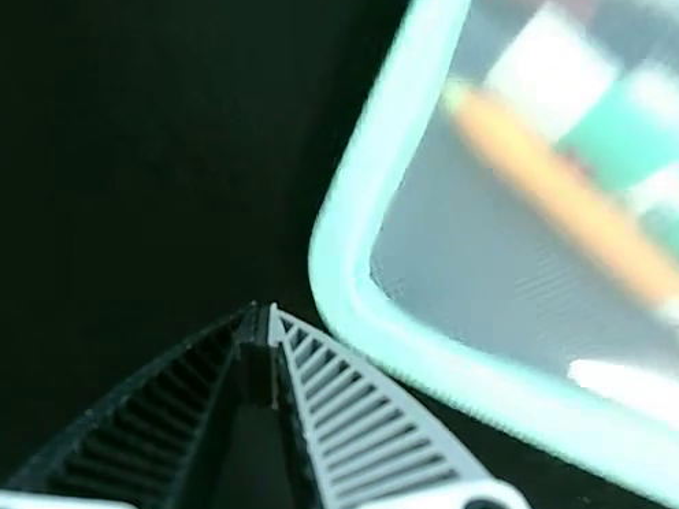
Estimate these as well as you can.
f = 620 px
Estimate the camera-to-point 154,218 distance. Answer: 167 mm
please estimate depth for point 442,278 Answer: 157 mm
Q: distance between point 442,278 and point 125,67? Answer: 104 mm
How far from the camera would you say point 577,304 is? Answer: 158 mm
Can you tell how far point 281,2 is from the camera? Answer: 170 mm
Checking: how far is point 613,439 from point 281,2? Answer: 142 mm
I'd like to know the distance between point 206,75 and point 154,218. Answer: 42 mm
